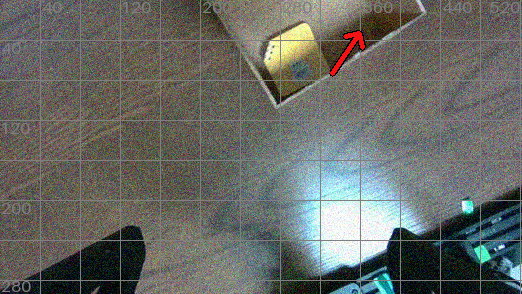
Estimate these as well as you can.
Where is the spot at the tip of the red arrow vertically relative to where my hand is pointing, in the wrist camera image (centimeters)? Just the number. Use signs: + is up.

5.3

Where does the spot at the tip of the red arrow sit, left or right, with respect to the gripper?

right

